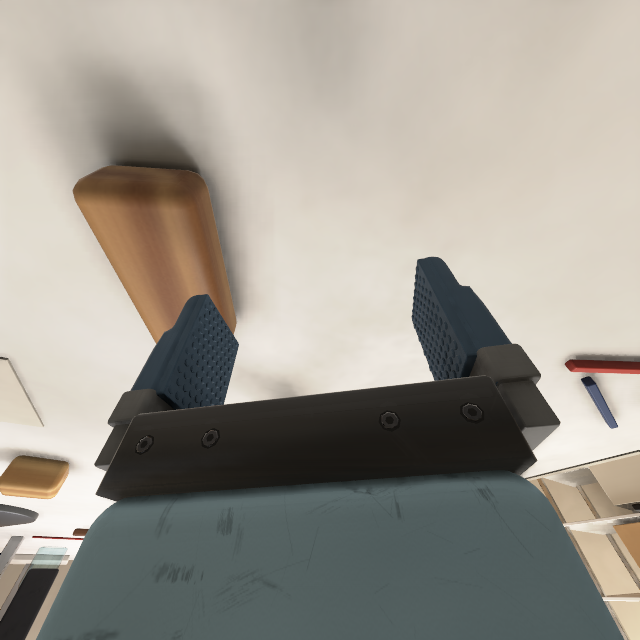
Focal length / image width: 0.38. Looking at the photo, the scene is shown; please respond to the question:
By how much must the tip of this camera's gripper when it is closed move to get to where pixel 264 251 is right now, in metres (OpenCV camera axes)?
(-0.039, -0.044, 0.063)

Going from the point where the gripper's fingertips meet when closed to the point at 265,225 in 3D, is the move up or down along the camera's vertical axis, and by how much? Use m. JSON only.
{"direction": "up", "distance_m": 0.058}

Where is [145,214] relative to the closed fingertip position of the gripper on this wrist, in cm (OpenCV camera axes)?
(-8.6, -4.7, 0.3)

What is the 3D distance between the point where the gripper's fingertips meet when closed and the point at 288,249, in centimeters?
8.0

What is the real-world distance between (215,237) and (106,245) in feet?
0.188

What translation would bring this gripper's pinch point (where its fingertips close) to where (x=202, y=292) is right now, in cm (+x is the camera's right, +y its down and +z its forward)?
(-7.4, -1.1, 4.0)

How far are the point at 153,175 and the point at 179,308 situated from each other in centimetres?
7.9

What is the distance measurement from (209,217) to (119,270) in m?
0.062

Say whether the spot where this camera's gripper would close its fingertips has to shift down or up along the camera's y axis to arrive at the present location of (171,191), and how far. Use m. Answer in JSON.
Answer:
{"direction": "up", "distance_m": 0.057}

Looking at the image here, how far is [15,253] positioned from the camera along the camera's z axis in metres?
0.192

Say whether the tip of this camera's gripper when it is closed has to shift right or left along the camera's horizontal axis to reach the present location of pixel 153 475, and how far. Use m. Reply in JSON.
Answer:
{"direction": "left", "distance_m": 0.036}

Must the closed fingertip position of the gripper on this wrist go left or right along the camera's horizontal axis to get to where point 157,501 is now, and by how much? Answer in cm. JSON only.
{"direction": "left", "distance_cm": 3.3}

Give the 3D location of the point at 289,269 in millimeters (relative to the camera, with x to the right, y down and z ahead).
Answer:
(-24, -39, 206)

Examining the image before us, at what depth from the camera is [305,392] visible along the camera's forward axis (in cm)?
33.6

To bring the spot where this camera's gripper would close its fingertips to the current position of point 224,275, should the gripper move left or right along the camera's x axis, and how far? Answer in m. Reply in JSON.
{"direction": "left", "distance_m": 0.067}

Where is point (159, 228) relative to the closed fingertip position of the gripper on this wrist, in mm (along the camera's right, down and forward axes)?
(-82, -42, 8)

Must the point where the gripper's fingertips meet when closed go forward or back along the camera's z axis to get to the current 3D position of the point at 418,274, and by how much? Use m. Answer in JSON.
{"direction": "back", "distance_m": 0.018}

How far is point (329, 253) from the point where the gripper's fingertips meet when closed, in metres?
0.079

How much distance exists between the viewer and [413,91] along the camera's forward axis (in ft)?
0.436

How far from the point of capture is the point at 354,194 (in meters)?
0.167
